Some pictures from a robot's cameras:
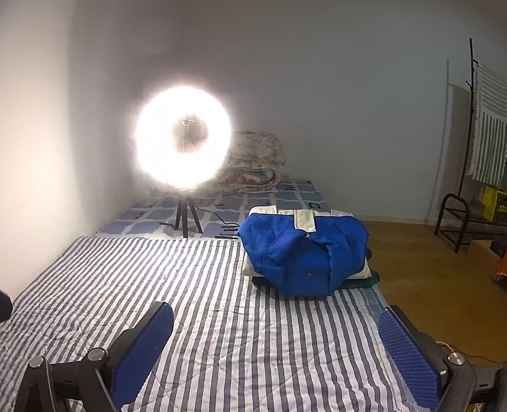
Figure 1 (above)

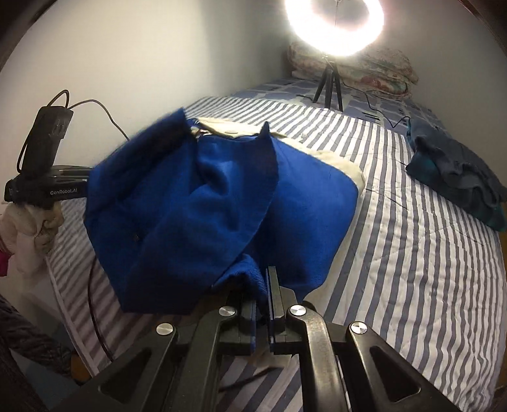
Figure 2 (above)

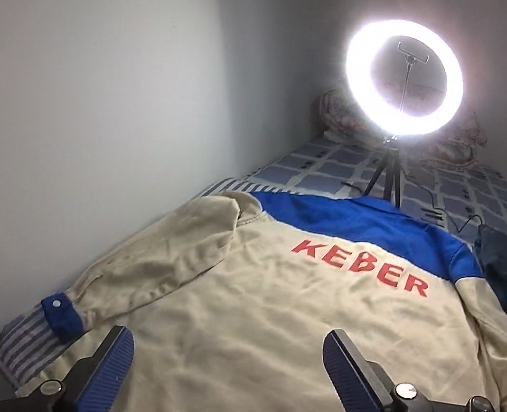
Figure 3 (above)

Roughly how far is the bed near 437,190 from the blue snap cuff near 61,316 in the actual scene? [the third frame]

Close to 1.05 meters.

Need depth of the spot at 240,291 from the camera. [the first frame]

That's 0.55 meters.

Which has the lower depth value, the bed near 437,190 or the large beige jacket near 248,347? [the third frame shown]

The large beige jacket is closest.

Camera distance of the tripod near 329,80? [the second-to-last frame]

That's 0.47 meters.

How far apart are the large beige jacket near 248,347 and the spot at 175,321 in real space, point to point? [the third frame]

Roughly 0.11 meters.

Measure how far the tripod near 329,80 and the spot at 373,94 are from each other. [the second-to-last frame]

Around 0.59 meters.

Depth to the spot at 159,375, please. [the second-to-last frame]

Close to 0.04 meters.

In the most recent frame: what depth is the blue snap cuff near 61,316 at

Looks like 0.34 meters.

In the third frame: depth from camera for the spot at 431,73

0.50 meters from the camera.

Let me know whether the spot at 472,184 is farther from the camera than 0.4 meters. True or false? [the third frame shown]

True

